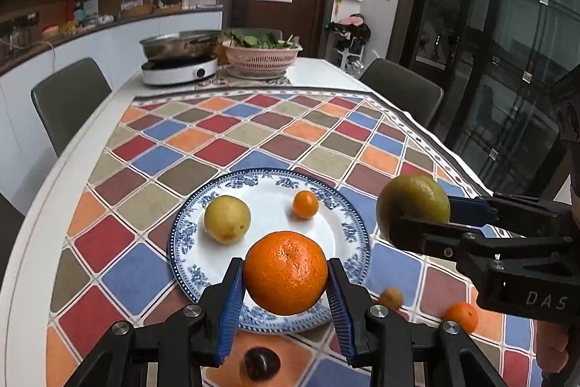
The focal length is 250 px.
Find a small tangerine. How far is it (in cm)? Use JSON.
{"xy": [305, 203], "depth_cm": 28.3}
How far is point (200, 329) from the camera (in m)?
0.07
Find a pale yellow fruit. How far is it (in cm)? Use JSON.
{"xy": [227, 219], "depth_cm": 23.4}
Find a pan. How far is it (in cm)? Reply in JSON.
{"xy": [178, 47], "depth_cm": 53.9}
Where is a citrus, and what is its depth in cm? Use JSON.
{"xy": [413, 201], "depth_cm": 13.0}
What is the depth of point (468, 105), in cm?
108.8
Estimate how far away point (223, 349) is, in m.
0.07
